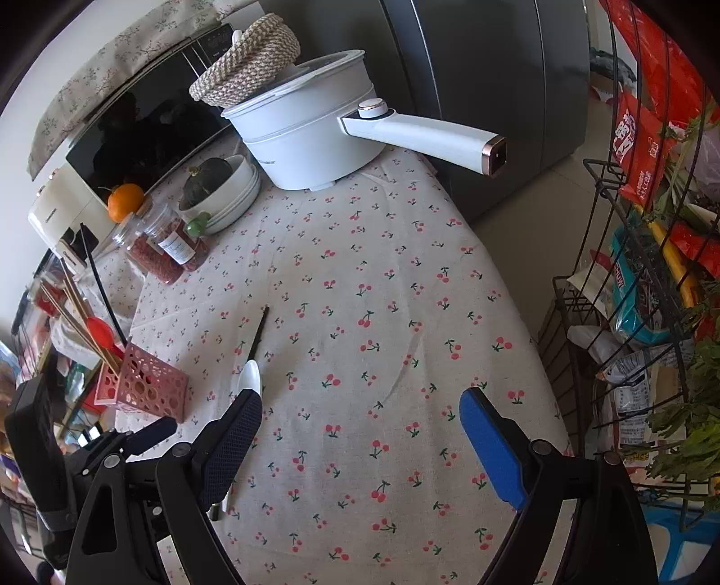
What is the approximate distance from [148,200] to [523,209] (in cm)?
89.8

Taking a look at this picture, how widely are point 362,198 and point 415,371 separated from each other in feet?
0.809

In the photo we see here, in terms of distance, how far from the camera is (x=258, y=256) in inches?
14.25

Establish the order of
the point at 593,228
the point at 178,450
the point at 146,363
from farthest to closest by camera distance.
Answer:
the point at 593,228 → the point at 146,363 → the point at 178,450

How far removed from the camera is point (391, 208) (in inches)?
12.84

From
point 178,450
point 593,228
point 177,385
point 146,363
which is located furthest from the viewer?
point 593,228

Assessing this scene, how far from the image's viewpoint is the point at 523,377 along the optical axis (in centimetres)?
18.6

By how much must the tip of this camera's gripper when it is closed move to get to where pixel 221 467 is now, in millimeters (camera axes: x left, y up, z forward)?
(46, -12, -58)

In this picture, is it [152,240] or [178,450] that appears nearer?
[178,450]

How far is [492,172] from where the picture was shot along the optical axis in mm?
203

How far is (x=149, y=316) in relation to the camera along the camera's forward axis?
39.3 cm

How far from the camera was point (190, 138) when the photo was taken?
1.391ft

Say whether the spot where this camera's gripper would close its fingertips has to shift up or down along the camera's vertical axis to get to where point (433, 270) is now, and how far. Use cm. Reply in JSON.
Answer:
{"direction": "up", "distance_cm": 8.2}

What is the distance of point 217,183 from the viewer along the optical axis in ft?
1.255

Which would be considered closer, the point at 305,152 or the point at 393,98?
the point at 305,152

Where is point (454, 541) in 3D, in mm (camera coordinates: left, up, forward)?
(-65, -159, 140)

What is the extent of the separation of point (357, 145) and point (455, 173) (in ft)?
0.818

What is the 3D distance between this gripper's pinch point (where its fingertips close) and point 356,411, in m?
0.100

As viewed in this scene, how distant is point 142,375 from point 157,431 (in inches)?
3.53

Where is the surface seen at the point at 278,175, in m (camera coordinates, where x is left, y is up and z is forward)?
(0.129, 0.217, 0.375)

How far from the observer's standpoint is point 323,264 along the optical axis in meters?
0.315

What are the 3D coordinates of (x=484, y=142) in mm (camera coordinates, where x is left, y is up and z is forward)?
(-105, 150, 187)

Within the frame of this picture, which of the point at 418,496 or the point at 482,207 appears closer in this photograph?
the point at 418,496

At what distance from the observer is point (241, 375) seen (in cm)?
26.6

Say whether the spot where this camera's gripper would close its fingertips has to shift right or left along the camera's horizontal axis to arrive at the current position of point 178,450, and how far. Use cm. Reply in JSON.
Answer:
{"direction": "left", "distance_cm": 5.9}

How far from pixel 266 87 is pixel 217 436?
40.1 centimetres

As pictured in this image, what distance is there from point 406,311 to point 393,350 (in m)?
0.040
